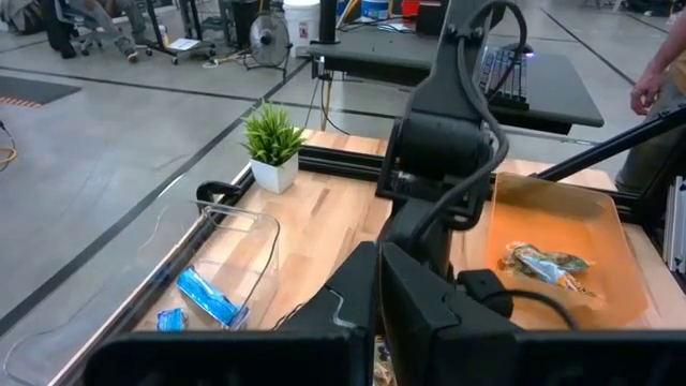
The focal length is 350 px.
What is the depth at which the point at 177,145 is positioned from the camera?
2525mm

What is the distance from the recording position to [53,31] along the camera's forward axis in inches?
144.24

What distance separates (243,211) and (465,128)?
17.54 inches

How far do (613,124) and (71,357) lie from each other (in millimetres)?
3061

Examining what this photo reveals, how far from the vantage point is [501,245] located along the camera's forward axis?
56.6 centimetres

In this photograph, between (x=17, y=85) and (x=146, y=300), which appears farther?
(x=17, y=85)

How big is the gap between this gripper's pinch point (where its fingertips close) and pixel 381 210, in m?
0.526

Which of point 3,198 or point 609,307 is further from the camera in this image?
point 3,198

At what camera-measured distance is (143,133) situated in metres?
2.660

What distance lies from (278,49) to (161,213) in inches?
90.95

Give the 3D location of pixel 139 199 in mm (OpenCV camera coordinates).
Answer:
(-1214, 24, 2031)

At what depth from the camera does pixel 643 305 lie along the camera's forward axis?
406 millimetres

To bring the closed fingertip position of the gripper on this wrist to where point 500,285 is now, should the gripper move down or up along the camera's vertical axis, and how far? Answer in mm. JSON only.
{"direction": "down", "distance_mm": 74}

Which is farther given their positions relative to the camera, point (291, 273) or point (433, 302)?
point (291, 273)

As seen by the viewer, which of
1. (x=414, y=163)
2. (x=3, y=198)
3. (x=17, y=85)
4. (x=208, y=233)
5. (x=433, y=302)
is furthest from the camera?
(x=17, y=85)

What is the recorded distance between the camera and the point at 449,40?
303 millimetres

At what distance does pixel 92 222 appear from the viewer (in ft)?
6.177

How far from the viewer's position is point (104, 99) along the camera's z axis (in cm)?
313.3

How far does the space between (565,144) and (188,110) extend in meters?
2.926

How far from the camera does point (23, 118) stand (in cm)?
278.6

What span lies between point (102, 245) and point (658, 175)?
214.0 centimetres

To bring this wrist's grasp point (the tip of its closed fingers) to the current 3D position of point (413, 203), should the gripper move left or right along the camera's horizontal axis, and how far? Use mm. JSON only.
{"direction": "right", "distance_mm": 40}

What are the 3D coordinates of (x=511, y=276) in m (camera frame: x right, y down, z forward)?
(0.217, 0.105, 0.452)

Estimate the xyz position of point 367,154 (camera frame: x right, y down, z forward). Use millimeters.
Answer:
(46, -89, 755)

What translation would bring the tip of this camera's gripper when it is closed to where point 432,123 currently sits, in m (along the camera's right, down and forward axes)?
(0.057, -0.075, 0.160)

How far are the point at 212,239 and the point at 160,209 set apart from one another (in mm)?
1639

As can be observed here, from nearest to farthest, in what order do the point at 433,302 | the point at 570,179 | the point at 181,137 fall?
the point at 433,302 < the point at 570,179 < the point at 181,137
